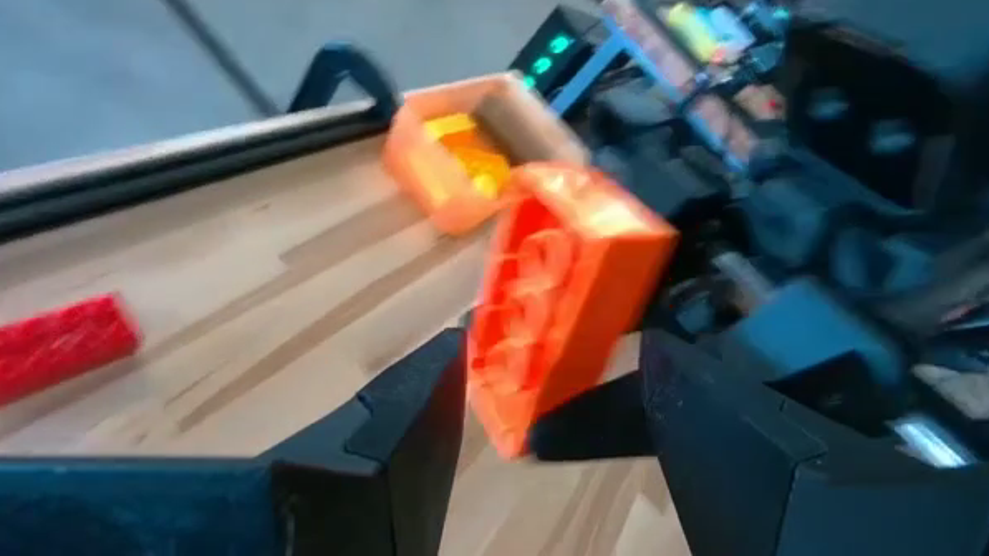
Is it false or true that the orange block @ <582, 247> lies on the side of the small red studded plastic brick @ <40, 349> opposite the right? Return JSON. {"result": "false"}
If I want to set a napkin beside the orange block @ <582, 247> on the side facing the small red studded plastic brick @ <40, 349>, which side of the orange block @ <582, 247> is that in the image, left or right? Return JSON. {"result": "left"}
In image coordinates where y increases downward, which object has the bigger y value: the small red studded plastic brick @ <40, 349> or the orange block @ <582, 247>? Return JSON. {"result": "the small red studded plastic brick"}
